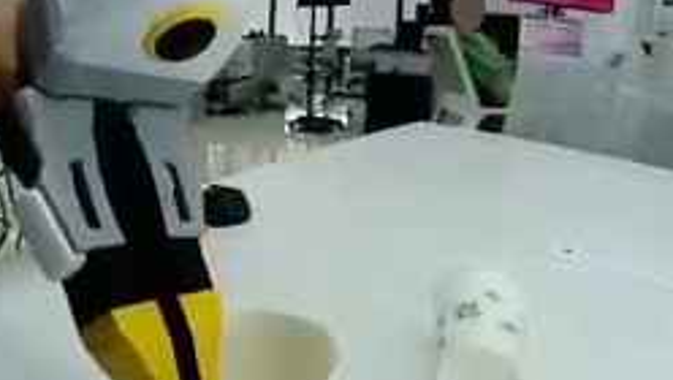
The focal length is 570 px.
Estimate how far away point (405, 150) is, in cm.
106.5
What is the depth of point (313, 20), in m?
4.957
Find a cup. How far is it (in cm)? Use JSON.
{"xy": [484, 316], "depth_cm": 36.4}
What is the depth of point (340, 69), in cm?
514.0
